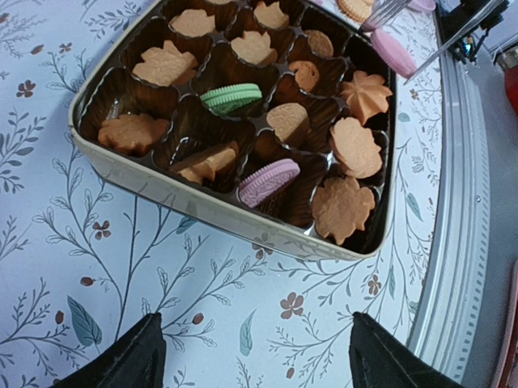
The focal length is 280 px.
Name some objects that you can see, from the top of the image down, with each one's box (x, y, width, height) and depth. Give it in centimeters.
cookie tin box: [69, 0, 328, 260]; 17.7 cm
brown leaf-shaped cookie: [253, 2, 37, 27]; 18.1 cm
brown leaf-shaped cookie: [170, 9, 46, 28]; 15.8 cm
brown round cookie: [304, 30, 29, 27]; 19.8 cm
brown leaf-shaped cookie: [231, 31, 47, 34]; 16.8 cm
brown leaf-shaped cookie: [133, 40, 65, 46]; 14.8 cm
brown round cookie: [289, 61, 31, 31]; 18.1 cm
brown leaf-shaped cookie: [342, 70, 51, 55]; 16.7 cm
green cookie: [201, 83, 61, 32]; 14.1 cm
brown round cookie: [266, 103, 44, 45]; 17.1 cm
brown leaf-shaped cookie: [98, 114, 71, 43]; 13.6 cm
brown leaf-shaped cookie: [330, 117, 52, 62]; 16.0 cm
brown leaf-shaped cookie: [169, 141, 70, 43]; 13.4 cm
purple cookie: [239, 158, 61, 50]; 13.9 cm
brown leaf-shaped cookie: [312, 177, 64, 68]; 15.0 cm

